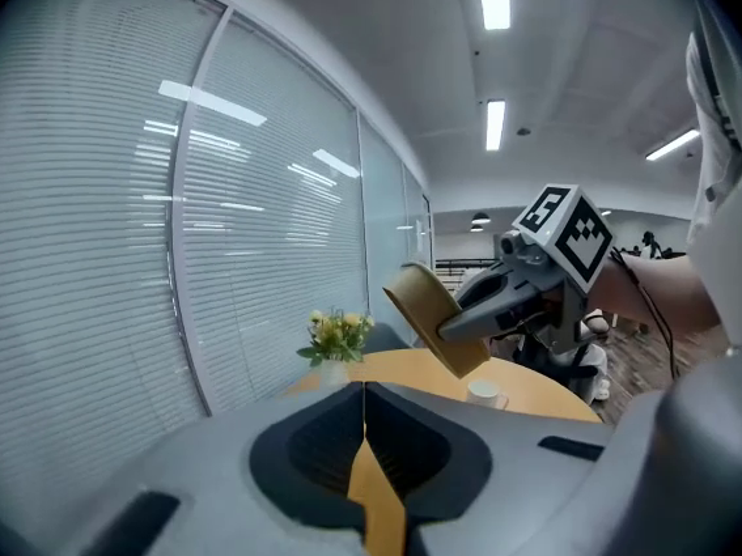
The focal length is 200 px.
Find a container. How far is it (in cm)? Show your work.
Position in the image: (433, 314)
Edge pixels: (417, 334), (457, 303)
Span in the image = √((457 - 417)² + (334 - 303)²) = 51 px
Real span ≈ 5.1 cm
Distance from the camera = focal length × real span / span in the image = 200 × 5.1 / 51 = 20.0 cm
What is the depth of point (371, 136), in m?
1.431
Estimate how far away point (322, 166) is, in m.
0.952
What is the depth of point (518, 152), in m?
2.797
